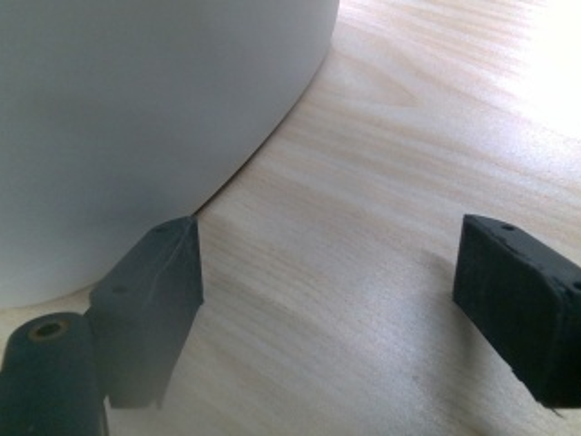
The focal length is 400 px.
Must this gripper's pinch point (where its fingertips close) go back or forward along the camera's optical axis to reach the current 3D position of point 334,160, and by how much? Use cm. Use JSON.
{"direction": "forward", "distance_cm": 2.1}

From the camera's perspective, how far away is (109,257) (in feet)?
0.33

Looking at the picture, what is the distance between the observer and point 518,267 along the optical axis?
0.07 metres

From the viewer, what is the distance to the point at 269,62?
120mm

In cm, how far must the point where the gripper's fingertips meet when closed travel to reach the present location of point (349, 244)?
0.9

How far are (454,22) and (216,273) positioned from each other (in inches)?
5.77

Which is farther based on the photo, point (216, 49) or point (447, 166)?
point (447, 166)

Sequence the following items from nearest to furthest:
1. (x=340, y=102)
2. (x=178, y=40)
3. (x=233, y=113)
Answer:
(x=178, y=40) < (x=233, y=113) < (x=340, y=102)

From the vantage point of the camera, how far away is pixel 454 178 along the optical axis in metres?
0.13

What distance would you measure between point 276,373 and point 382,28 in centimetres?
14.4

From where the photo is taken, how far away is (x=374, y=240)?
118mm

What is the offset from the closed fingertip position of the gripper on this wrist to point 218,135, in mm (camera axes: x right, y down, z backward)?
(-31, -31, -6)

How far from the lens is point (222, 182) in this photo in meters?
0.13

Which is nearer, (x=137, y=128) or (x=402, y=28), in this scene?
(x=137, y=128)

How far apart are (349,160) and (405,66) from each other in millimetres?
53

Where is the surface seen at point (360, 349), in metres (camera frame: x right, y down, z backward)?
(0.018, 0.034, -0.103)

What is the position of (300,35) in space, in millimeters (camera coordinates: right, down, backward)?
(3, -60, -129)

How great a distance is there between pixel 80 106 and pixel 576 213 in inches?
5.53

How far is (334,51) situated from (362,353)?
11.8cm

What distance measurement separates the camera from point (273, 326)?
0.349 feet

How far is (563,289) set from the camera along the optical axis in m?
0.06

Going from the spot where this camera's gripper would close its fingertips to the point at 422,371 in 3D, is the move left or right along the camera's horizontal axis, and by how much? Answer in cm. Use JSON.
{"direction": "right", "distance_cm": 2.4}

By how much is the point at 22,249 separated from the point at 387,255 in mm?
96

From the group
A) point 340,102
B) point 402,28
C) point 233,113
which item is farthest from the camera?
point 402,28

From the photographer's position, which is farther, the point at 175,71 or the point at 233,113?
the point at 233,113

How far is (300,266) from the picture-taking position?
114 millimetres

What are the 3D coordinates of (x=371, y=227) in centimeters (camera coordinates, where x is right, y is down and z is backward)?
(2.5, 0.3, -12.0)
